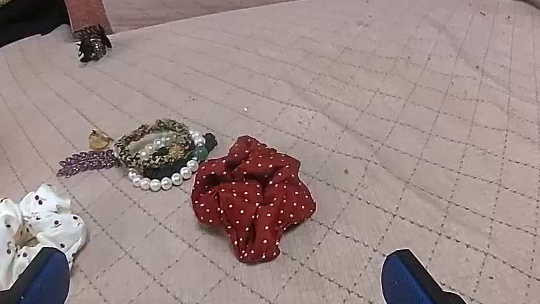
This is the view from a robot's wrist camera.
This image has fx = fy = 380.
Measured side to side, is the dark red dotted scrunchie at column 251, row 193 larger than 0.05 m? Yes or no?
yes
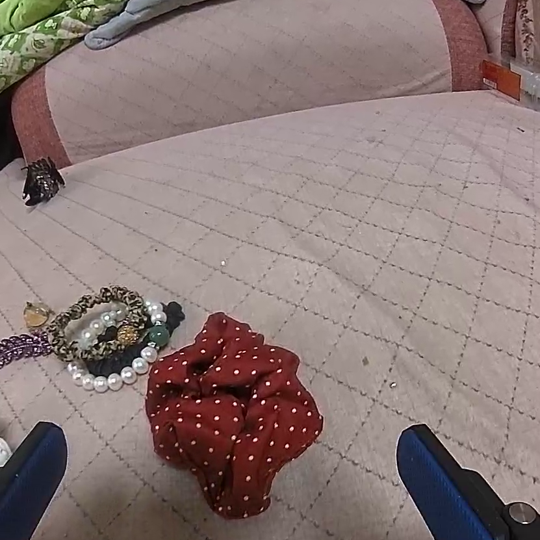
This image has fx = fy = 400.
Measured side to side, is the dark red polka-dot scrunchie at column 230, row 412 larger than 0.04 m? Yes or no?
yes
